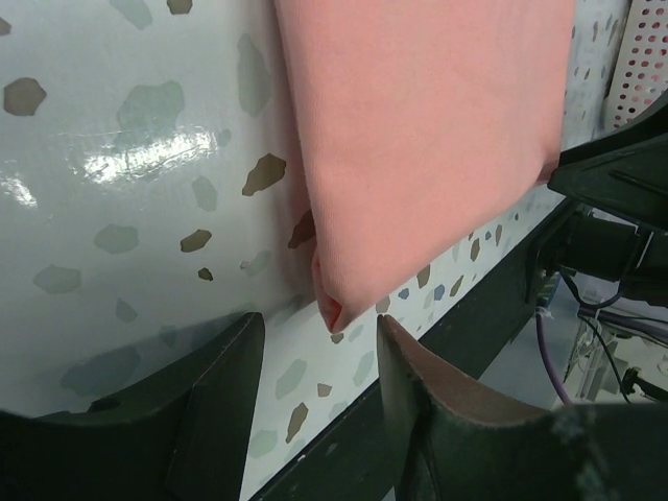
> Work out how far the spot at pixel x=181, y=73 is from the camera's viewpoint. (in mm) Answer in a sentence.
The distance between the lens and the spot at pixel x=181, y=73 is 104 millimeters.
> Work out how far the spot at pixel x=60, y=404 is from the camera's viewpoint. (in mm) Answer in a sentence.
The distance between the lens and the spot at pixel x=60, y=404 is 107 millimeters.
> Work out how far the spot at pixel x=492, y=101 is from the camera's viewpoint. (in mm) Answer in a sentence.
The distance between the lens and the spot at pixel x=492, y=101 is 193 millimeters.
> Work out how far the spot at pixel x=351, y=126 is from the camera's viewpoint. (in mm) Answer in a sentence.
The distance between the lens and the spot at pixel x=351, y=126 is 127 millimeters.
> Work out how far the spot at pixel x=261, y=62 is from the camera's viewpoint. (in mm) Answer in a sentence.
The distance between the lens and the spot at pixel x=261, y=62 is 121 millimeters.
